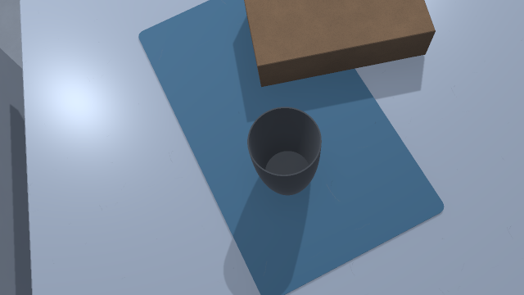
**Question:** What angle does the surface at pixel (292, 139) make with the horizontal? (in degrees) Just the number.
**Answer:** 82

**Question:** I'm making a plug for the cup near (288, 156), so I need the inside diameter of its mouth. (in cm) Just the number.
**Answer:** 7.1

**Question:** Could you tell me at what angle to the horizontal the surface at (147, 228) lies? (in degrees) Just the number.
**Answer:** 0

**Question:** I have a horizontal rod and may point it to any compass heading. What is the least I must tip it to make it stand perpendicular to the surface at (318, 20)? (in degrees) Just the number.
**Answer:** 90

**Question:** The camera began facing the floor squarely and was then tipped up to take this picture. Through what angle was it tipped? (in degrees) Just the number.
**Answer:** 21

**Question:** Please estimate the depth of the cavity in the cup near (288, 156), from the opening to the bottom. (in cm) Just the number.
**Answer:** 10.4

